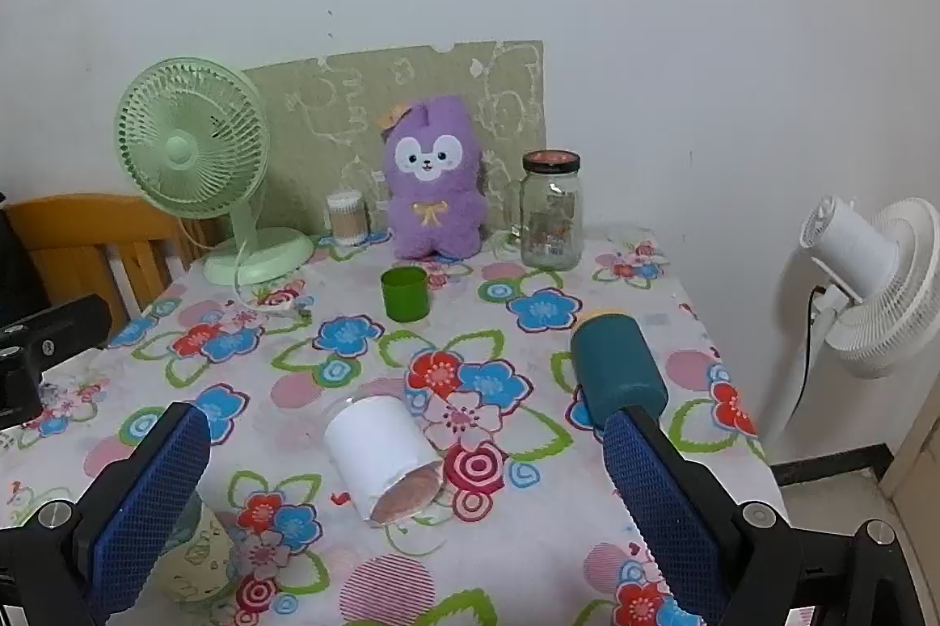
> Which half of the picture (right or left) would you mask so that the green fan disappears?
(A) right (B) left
B
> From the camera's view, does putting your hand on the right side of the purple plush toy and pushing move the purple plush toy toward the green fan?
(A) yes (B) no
A
